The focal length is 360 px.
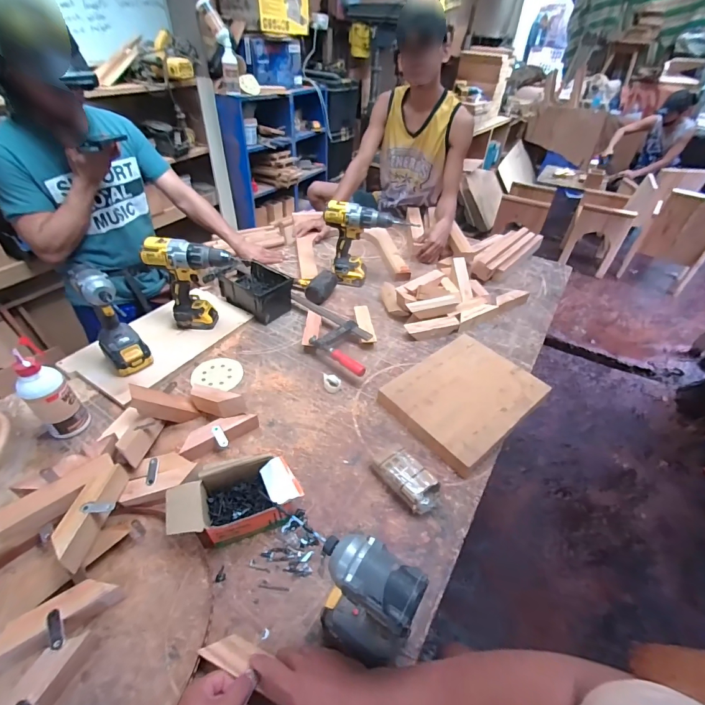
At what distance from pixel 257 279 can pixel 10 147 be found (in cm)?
66.7

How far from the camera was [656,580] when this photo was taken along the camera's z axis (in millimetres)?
1376

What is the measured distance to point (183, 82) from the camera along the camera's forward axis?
1.635 meters

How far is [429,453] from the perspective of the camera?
75.9cm

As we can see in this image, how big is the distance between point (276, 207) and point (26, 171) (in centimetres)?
152.6

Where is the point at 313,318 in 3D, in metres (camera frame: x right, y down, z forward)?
(-0.112, -0.096, 1.030)

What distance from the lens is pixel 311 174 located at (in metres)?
2.510

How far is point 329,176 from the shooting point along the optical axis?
8.676 feet

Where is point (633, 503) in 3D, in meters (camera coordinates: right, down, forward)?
(1.225, 0.661, 1.586)

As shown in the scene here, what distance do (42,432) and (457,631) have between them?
1325 mm

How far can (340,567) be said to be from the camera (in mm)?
383

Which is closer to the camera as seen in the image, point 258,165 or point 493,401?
point 493,401

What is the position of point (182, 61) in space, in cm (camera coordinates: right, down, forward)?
(-73.0, -124.7, 155.9)

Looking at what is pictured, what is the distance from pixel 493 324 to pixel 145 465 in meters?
0.963

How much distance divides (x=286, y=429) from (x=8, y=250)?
140.7 cm

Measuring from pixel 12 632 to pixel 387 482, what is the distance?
1.866ft

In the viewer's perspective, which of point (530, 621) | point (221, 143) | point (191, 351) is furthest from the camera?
point (221, 143)

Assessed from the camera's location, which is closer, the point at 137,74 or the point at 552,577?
the point at 552,577

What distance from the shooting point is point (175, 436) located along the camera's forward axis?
0.767m

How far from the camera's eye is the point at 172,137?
1723 mm

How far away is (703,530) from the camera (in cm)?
155.8

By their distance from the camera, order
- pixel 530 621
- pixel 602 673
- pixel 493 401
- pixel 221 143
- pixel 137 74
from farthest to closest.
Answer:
1. pixel 221 143
2. pixel 137 74
3. pixel 530 621
4. pixel 493 401
5. pixel 602 673

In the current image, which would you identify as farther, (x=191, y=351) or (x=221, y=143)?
(x=221, y=143)
